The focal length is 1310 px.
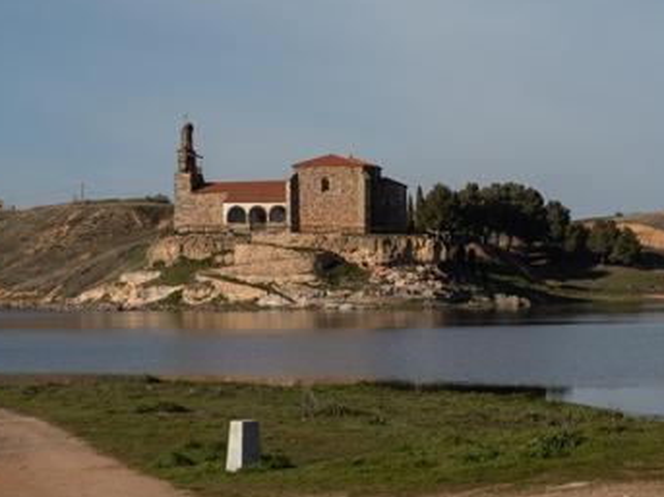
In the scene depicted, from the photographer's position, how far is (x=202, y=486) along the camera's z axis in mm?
21328

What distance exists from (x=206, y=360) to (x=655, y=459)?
5279cm

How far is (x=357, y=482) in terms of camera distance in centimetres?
2032

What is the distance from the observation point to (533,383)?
52.5 meters

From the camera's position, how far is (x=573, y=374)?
56583 mm

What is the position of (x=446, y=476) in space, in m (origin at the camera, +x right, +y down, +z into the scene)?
(1.77, 3.55, 20.17)

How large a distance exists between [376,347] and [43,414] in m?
40.7

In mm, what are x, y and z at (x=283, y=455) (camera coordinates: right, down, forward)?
(-936, 4032, 25489)

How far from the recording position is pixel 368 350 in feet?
246

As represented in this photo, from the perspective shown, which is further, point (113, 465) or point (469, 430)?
point (469, 430)

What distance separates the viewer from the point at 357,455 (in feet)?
86.4

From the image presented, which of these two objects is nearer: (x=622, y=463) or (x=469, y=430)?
(x=622, y=463)

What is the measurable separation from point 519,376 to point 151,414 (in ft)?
75.3

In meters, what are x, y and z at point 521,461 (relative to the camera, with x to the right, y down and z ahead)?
(3.10, 3.48, 21.16)

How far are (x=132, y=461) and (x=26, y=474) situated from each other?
2199 mm

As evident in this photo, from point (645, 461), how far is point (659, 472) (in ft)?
4.31

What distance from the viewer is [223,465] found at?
24.1m

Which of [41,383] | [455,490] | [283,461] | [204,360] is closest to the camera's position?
[455,490]

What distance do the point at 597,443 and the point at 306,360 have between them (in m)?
47.1

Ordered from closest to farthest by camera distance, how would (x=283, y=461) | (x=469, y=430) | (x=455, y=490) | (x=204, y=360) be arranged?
1. (x=455, y=490)
2. (x=283, y=461)
3. (x=469, y=430)
4. (x=204, y=360)

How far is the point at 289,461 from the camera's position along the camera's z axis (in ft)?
81.2

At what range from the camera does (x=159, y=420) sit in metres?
35.5

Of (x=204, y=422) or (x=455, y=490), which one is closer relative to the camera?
(x=455, y=490)
